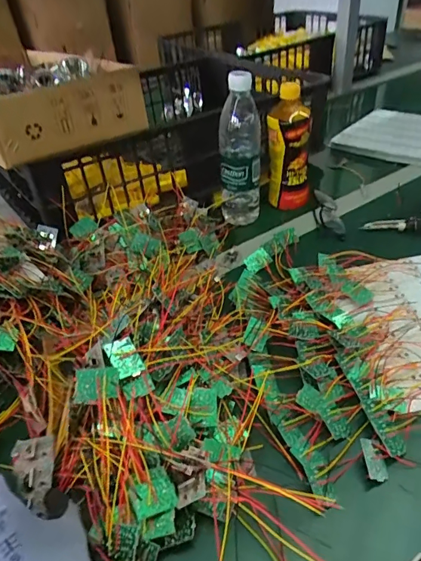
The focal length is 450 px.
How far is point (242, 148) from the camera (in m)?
0.66
